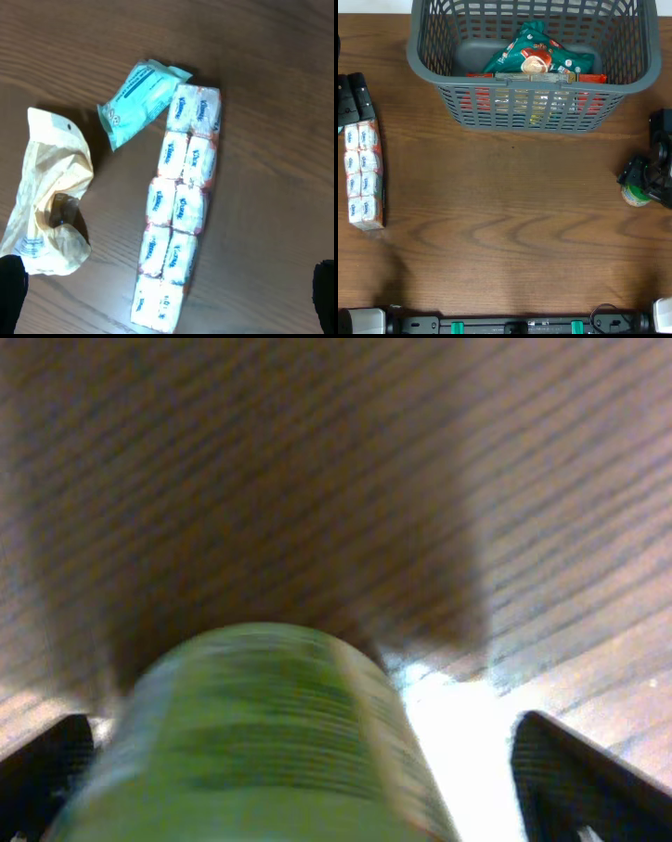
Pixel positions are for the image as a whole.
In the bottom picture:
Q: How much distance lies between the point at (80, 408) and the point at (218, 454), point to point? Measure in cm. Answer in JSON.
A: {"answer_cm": 2.7}
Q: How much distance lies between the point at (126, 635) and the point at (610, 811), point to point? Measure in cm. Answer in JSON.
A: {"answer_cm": 9.6}
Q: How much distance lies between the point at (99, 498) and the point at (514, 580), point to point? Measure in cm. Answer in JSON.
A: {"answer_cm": 9.1}
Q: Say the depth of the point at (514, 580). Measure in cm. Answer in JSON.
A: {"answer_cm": 10.4}
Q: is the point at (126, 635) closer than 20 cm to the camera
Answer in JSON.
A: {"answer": true}
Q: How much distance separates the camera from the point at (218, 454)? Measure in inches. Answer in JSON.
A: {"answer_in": 3.5}
